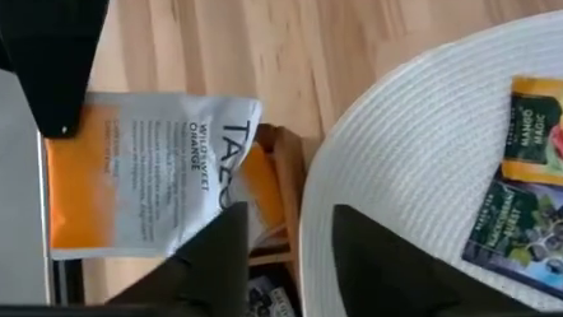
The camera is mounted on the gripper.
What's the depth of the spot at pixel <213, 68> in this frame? About 34.1cm.
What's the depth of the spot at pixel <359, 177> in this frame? About 29.4cm.
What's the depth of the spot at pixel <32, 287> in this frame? About 142.0cm.
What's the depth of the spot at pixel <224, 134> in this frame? About 15.4cm.
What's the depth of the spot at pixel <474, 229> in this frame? About 26.9cm.
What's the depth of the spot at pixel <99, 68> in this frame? About 37.6cm.
